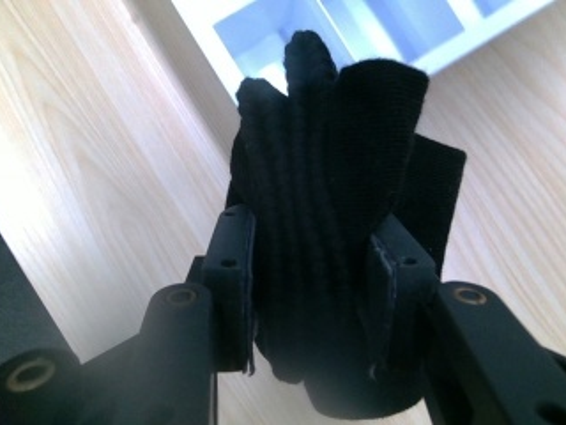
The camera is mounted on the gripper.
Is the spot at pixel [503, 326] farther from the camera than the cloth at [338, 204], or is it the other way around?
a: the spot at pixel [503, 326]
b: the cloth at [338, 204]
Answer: b
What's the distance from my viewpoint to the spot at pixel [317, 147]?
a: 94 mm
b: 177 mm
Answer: a
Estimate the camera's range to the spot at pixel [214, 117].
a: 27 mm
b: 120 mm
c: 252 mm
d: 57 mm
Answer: c
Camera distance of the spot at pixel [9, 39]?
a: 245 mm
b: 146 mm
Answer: a
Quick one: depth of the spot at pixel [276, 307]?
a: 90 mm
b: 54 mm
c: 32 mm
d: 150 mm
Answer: a
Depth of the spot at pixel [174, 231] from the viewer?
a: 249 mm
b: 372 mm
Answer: a
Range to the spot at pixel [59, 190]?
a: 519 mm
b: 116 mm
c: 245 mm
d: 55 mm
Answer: c
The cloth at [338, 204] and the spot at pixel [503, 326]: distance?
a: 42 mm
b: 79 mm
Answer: a
